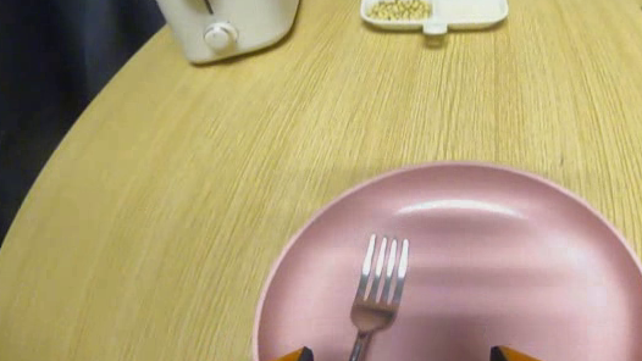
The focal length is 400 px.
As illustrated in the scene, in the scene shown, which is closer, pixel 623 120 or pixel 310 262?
pixel 310 262

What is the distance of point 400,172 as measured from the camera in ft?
0.74

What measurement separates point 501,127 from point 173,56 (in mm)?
397

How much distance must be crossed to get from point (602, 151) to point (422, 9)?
0.25 m

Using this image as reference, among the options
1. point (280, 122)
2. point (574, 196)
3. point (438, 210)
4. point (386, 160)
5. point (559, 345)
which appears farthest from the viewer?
point (280, 122)

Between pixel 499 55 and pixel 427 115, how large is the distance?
0.11 meters

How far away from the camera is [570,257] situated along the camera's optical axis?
0.598ft

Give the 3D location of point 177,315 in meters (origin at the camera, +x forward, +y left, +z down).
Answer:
(0.233, 0.096, 0.096)

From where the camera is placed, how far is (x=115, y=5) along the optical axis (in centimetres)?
68.9

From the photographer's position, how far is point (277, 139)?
31.0 cm

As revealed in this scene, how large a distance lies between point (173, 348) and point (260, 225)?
109 millimetres

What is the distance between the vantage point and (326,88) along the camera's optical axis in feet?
1.11

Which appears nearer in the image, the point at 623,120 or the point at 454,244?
the point at 454,244

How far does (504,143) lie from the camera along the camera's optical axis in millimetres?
255

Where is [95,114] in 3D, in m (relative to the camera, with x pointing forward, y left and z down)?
(0.426, 0.278, -0.092)

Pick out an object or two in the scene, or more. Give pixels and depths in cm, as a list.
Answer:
- wood tabletop [160,192]: 30.6 cm

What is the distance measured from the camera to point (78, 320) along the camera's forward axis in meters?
0.25

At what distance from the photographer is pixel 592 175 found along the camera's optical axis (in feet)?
0.72
